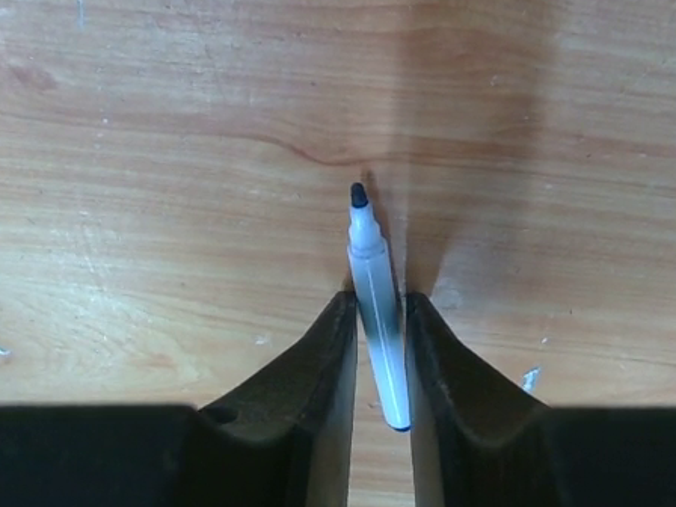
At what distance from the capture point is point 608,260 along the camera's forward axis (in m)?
0.132

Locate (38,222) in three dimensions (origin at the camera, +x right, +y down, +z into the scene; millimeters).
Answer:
(-72, -8, 146)

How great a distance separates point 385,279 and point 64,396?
122 millimetres

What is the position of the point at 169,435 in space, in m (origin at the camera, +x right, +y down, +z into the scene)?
(-0.009, 0.010, 0.034)

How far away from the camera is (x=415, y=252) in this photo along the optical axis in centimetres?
13.8

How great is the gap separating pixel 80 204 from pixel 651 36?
4.93 inches

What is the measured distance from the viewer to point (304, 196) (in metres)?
0.131

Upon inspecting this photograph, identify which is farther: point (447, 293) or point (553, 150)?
point (447, 293)

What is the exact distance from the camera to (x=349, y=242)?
0.138 m

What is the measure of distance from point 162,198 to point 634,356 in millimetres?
128

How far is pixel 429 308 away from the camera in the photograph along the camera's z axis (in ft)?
0.425

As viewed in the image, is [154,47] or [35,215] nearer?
[154,47]

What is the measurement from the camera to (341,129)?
4.64 inches

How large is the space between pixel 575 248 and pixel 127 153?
0.102 metres

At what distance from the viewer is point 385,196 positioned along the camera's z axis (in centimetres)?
12.8

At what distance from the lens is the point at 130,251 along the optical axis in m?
0.149

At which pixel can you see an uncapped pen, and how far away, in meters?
[373,273], 0.136 meters
